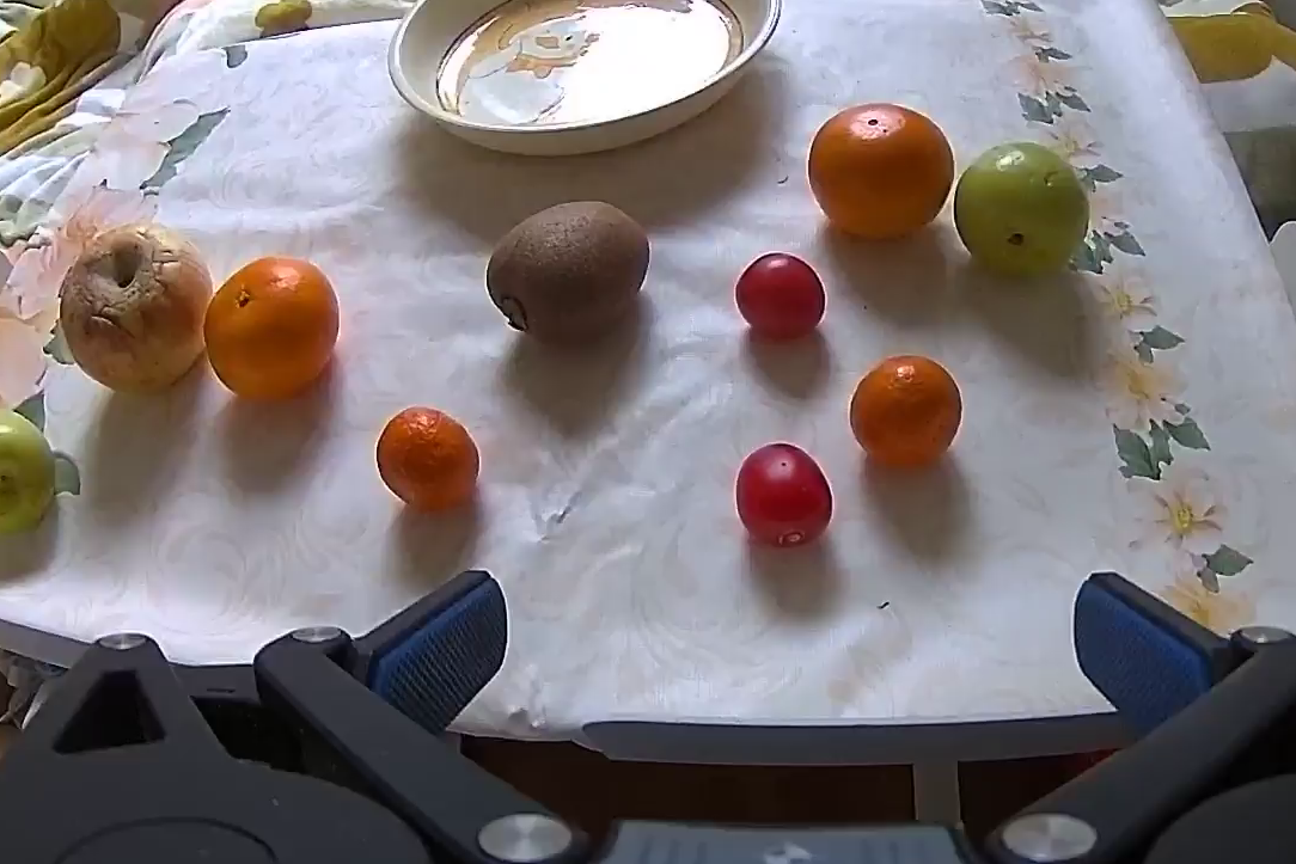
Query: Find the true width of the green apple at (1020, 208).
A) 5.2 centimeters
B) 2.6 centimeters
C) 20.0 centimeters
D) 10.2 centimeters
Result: A
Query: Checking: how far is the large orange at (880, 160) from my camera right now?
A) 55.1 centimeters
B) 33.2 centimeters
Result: B
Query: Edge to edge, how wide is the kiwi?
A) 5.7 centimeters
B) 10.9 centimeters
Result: A
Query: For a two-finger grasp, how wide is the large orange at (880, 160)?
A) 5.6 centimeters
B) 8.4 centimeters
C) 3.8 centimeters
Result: A
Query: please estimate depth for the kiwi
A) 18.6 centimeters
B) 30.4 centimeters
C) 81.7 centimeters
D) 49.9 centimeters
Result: B
